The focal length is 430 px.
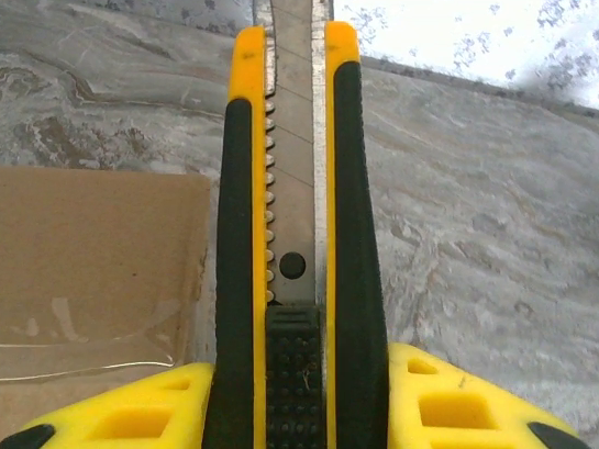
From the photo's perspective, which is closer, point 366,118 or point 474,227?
point 474,227

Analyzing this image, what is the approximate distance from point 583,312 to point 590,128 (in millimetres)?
253

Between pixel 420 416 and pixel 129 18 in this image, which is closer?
pixel 420 416

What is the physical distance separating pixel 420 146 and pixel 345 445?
37.6 centimetres

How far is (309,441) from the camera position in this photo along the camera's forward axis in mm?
79

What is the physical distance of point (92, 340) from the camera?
0.245 metres

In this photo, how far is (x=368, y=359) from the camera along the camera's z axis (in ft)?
0.257

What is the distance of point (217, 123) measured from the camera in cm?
38.1

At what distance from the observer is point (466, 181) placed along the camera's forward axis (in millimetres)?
403

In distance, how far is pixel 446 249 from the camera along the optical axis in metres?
0.354

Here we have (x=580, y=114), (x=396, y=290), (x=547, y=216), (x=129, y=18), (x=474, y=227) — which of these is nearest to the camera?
(x=396, y=290)

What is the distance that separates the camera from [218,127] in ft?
1.241

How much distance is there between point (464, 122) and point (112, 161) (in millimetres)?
347

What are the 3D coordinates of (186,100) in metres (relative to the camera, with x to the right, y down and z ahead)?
(-0.104, -0.115, 0.389)

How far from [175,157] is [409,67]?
11.89 inches

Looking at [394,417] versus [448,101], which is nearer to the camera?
[394,417]

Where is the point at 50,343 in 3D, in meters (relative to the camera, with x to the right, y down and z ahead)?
(-0.143, 0.068, 0.240)

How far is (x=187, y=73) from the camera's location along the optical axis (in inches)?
16.14

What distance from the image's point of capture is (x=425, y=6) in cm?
44.1

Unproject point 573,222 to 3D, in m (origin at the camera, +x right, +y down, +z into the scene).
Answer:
(0.251, -0.002, 0.401)

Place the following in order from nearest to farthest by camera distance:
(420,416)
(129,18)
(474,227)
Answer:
(420,416), (474,227), (129,18)

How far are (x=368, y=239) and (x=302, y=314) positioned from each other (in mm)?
19

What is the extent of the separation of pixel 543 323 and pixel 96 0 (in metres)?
0.545
